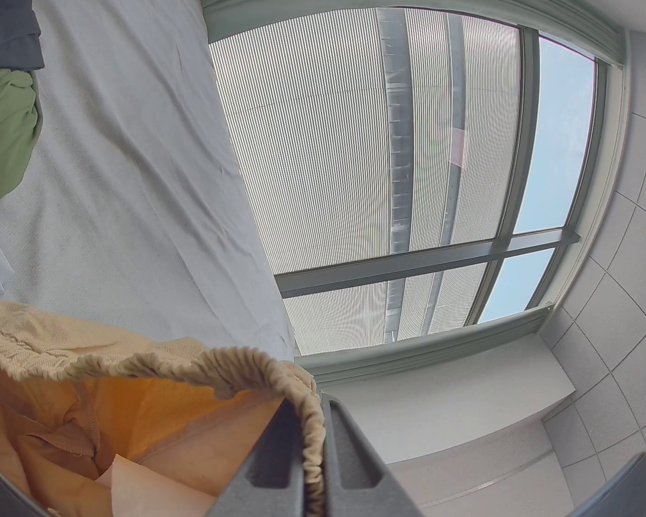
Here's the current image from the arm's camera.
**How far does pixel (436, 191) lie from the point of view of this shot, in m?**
It's about 1.338 metres away.

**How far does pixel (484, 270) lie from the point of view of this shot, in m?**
It's about 1.694 metres away.

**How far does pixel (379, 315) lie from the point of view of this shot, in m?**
It's about 1.700 metres away.

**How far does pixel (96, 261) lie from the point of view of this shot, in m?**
It's about 0.228 metres away.

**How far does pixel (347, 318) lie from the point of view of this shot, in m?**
It's about 1.671 metres away.

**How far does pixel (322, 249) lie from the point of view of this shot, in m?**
It's about 1.474 metres away.

